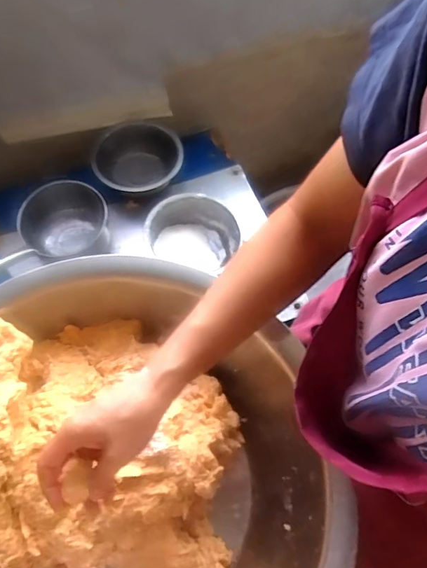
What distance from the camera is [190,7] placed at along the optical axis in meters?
0.846

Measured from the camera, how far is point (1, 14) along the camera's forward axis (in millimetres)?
714

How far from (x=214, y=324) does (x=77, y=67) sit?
670 millimetres

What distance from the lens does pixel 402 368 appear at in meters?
0.251

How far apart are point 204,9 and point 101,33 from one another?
195mm

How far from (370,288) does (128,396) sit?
20.9cm

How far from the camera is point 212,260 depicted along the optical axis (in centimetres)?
91.0

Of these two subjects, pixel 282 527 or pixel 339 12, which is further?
pixel 339 12

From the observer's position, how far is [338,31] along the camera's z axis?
1020 mm

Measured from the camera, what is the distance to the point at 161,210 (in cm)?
87.3

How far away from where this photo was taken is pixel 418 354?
244 millimetres

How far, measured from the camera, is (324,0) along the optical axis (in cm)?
96.1

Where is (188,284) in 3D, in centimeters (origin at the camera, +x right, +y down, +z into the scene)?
(-3.4, 0.4, 52.4)

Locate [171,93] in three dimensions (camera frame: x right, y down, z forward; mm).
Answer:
(-97, -384, 956)

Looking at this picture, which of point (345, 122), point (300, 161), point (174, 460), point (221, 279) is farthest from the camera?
point (300, 161)

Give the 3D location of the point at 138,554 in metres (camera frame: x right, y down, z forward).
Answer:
(-0.082, 0.281, 0.458)

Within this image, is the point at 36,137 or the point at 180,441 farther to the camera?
the point at 36,137

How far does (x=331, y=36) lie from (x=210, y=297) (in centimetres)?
85.1

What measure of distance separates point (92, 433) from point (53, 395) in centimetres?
15.6

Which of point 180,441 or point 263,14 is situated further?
point 263,14

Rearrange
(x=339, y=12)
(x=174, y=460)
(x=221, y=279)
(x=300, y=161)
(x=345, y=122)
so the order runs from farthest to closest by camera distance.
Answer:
(x=300, y=161)
(x=339, y=12)
(x=174, y=460)
(x=221, y=279)
(x=345, y=122)

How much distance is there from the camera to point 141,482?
47.1cm

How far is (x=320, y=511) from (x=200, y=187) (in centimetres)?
68.7
